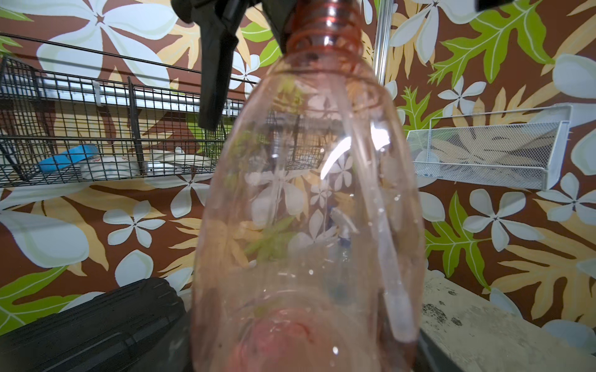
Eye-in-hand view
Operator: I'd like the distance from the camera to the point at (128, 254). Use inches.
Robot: Roughly 17 inches
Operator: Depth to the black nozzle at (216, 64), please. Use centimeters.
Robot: Roughly 11 centimeters
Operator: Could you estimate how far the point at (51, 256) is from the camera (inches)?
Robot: Roughly 14 inches
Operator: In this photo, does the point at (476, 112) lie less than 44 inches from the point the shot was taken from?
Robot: Yes
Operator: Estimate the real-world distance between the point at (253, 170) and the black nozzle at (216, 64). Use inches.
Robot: Roughly 3 inches
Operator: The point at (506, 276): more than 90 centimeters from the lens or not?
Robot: No
